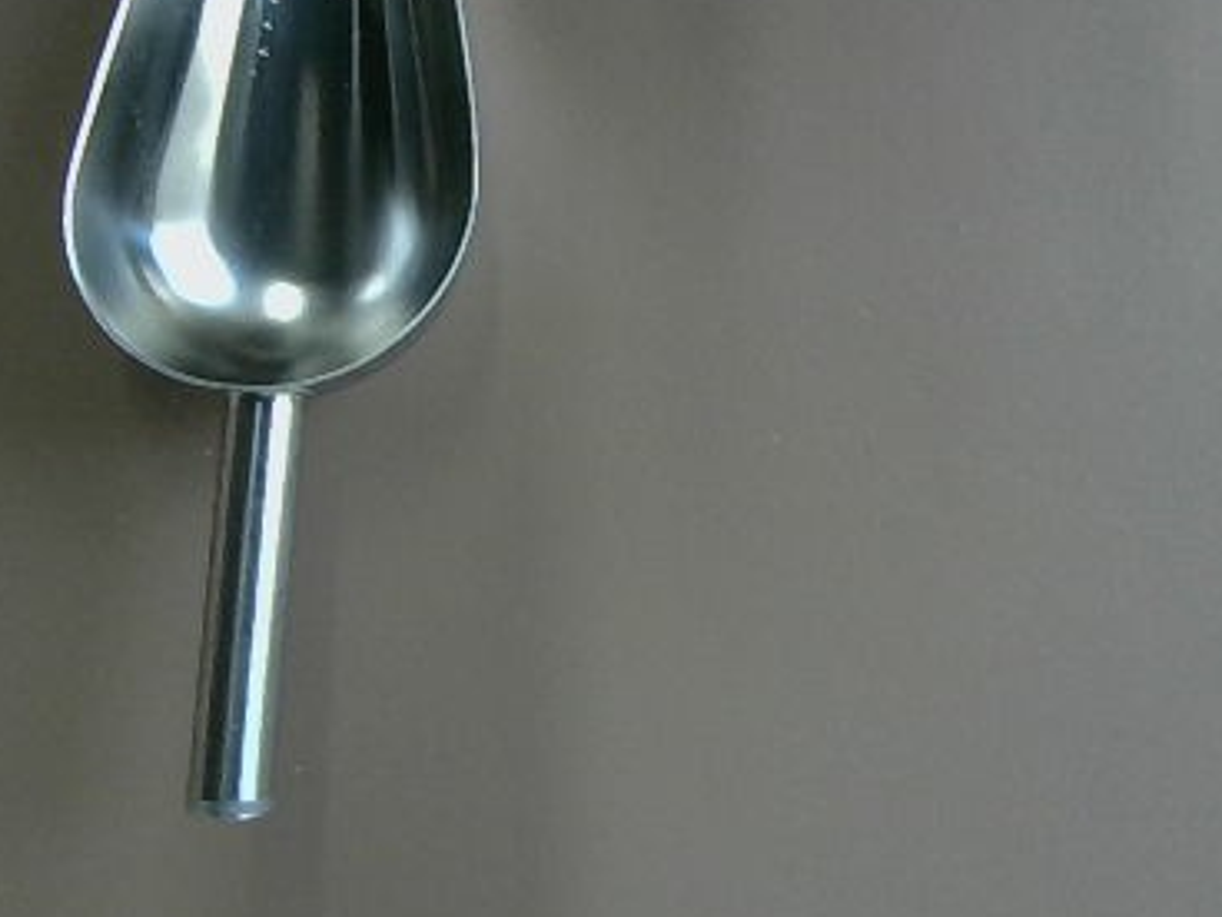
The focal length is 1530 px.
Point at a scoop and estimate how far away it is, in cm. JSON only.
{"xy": [280, 137], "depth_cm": 38.0}
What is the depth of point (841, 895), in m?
0.386
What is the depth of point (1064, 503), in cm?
39.0
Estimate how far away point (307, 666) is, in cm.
39.1
